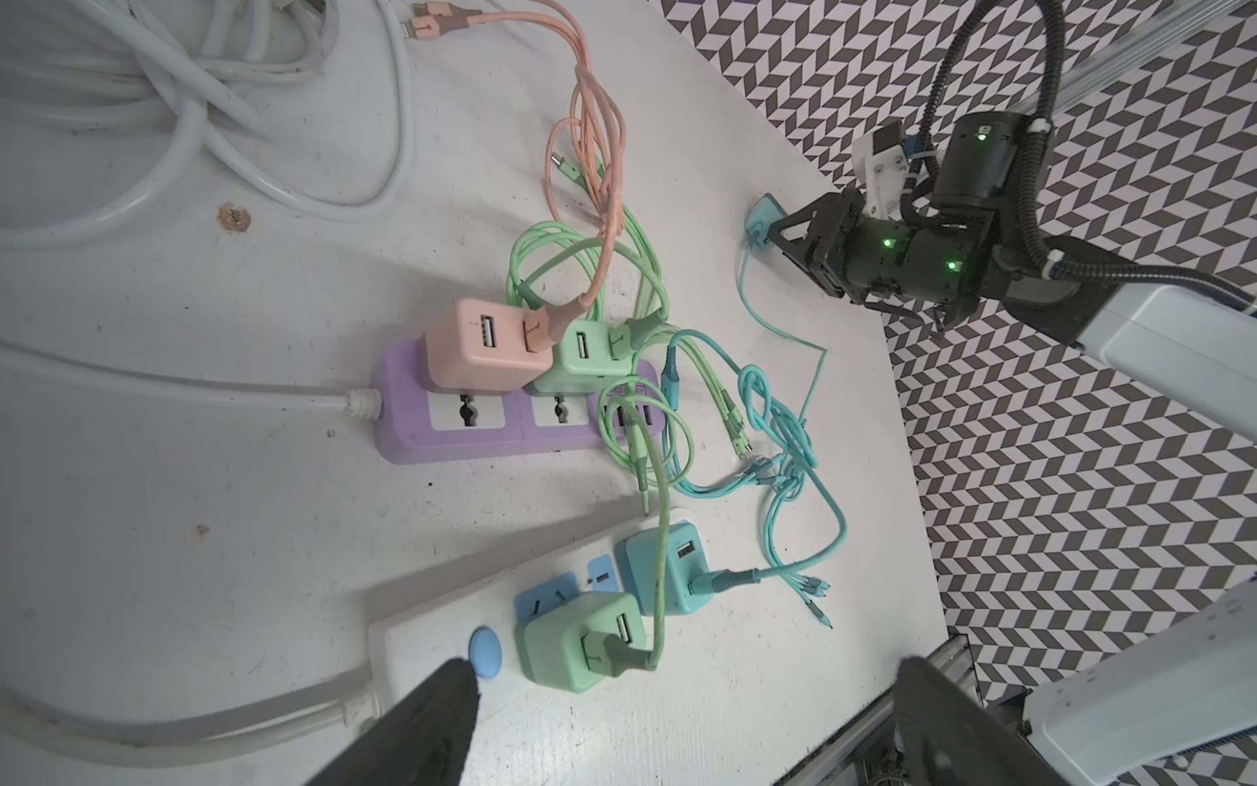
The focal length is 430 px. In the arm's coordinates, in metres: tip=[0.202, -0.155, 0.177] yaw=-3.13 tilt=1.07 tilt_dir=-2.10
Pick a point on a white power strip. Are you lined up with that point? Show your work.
White power strip: at (421, 636)
Going straight down, the gripper lands at: (432, 652)
Offset right in the picture ≈ -0.015 m
Offset up in the picture ≈ 0.007 m
Picture right, in the arm's axes = (cos(yaw), sin(yaw)) = (cos(-3.13), sin(-3.13)) = (-1.000, -0.012)
Picture up, in the arm's axes = (-sin(yaw), cos(yaw)) = (0.012, -1.000)
Move = offset right × picture right + offset up × picture up = -0.015 × (-1.000, -0.012) + 0.007 × (0.012, -1.000) = (0.015, -0.007) m
Goal = tip + move = (0.202, -0.155) + (0.015, -0.007) = (0.217, -0.162) m
Length of the move = √(0.015² + (-0.007)²) = 0.017 m
Lined up (within 0.02 m)? 0.017 < 0.02, so yes
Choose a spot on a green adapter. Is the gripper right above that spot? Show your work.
Green adapter: at (578, 642)
Going straight down, the gripper lands at: (432, 652)
Offset right in the picture ≈ 0.032 m
Offset up in the picture ≈ 0.006 m
Picture right, in the arm's axes = (cos(yaw), sin(yaw)) = (cos(-3.13), sin(-3.13)) = (-1.000, -0.012)
Picture up, in the arm's axes = (-sin(yaw), cos(yaw)) = (0.012, -1.000)
Move = offset right × picture right + offset up × picture up = 0.032 × (-1.000, -0.012) + 0.006 × (0.012, -1.000) = (-0.032, -0.006) m
Goal = tip + move = (0.202, -0.155) + (-0.032, -0.006) = (0.170, -0.161) m
Length of the move = √((-0.032)² + (-0.006)²) = 0.033 m
Lined up (within 0.02 m)? 0.033 ≥ 0.02, so no
